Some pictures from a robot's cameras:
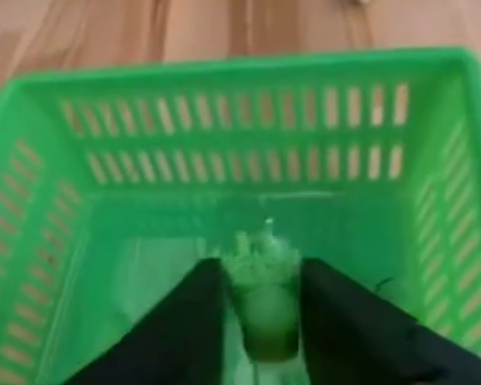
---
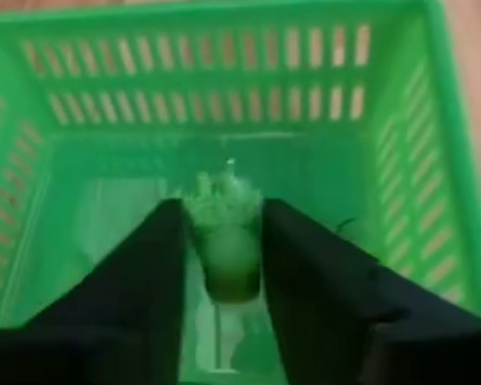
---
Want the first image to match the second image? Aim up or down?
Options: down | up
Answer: down
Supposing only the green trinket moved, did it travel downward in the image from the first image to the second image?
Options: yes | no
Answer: no
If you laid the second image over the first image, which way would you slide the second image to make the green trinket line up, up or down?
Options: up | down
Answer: down
